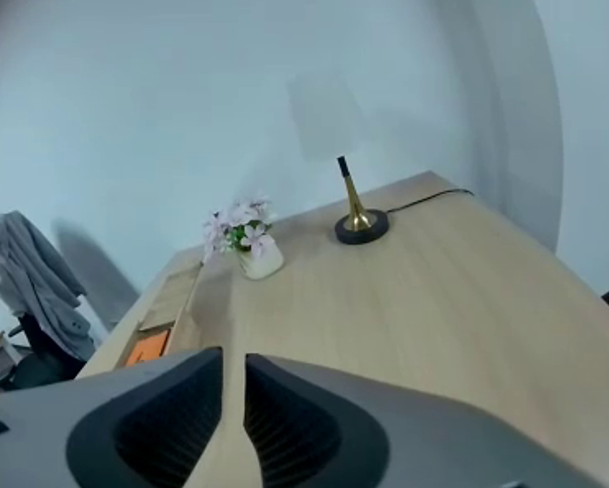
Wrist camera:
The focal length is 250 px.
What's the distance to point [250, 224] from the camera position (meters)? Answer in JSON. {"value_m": 0.511}
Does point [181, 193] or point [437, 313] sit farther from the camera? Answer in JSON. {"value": "point [181, 193]"}
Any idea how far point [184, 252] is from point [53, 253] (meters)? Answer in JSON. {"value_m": 0.709}
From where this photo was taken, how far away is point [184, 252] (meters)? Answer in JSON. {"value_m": 0.909}
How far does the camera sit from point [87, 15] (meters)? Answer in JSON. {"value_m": 0.470}
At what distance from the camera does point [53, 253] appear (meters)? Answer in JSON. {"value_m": 0.792}
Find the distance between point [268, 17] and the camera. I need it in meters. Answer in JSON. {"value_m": 0.566}
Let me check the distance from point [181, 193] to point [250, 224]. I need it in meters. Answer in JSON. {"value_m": 0.479}
